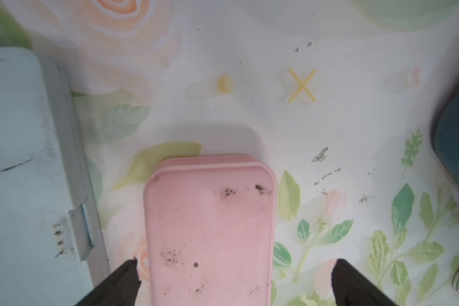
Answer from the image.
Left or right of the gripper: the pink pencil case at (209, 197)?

Left

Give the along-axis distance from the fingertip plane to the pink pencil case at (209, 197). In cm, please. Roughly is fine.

Approximately 4 cm

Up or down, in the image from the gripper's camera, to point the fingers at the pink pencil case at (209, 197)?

Up

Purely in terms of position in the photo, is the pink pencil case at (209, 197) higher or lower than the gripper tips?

Higher

